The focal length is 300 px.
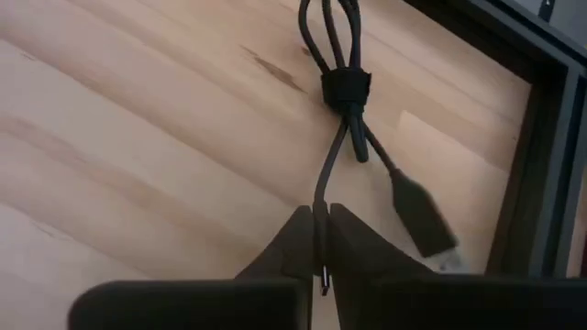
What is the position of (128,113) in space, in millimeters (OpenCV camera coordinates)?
(-65, -22, 119)

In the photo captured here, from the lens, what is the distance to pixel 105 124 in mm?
116

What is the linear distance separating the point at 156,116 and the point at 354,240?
0.09 m

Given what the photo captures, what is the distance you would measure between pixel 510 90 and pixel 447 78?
0.141ft

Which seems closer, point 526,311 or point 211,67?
point 526,311

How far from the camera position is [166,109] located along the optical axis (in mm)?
123

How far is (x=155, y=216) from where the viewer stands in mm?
113

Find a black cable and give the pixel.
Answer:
[341,110]

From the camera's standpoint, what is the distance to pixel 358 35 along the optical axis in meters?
0.14

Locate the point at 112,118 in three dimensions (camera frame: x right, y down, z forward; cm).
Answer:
(-7.1, -1.9, 11.7)

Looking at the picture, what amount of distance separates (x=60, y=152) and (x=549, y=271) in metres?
0.21

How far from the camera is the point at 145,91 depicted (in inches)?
4.82

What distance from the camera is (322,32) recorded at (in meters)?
0.15

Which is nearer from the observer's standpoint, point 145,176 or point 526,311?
point 526,311

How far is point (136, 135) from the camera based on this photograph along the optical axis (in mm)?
118

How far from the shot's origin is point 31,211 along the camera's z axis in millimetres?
104

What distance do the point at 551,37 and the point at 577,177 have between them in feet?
0.26

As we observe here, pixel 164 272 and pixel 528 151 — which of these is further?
pixel 528 151
